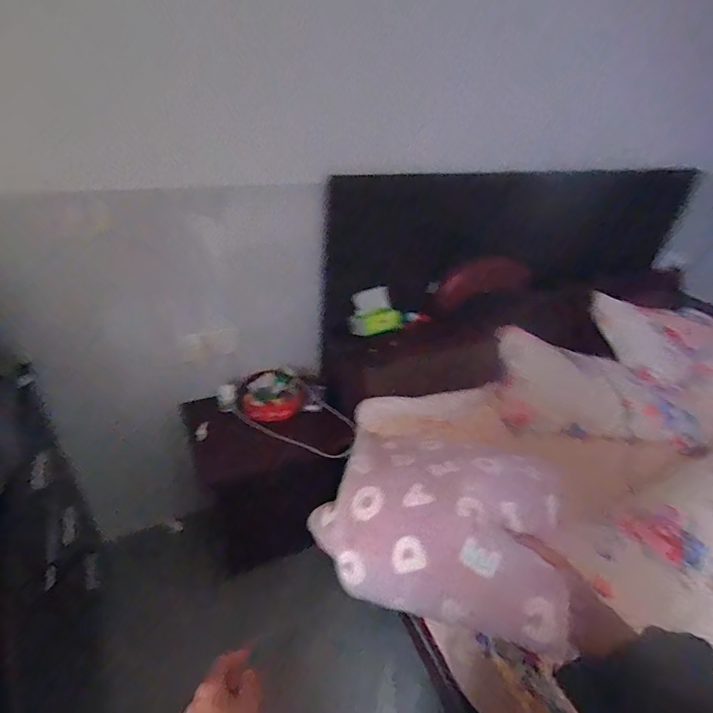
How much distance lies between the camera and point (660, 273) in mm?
2375

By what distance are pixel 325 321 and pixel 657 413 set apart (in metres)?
1.229

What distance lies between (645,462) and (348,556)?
1.386m

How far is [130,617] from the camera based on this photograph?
1202mm

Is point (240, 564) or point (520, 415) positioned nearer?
point (240, 564)

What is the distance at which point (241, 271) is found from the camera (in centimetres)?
130.0

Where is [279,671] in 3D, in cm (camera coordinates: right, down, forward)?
(-23.2, 94.4, 125.7)

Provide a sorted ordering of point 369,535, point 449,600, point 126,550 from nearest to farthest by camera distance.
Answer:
point 449,600
point 369,535
point 126,550

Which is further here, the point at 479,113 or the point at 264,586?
the point at 264,586

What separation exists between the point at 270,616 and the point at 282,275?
1082 millimetres

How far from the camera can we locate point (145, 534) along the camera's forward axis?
131.1cm

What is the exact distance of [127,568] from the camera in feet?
4.104

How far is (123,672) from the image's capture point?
112.2 cm

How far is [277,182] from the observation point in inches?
44.95

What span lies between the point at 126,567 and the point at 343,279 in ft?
3.565

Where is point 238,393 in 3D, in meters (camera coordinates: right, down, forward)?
(-0.376, 0.117, 1.330)

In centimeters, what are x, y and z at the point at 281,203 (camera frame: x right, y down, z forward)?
(-21.3, -43.3, 118.7)

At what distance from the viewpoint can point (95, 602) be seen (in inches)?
45.89

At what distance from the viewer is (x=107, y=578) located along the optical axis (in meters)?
1.210

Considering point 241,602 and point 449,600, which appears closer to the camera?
point 449,600

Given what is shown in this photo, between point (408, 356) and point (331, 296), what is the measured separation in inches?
12.93

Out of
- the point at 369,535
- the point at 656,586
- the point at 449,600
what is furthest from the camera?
the point at 656,586

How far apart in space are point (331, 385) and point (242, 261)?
0.487 metres
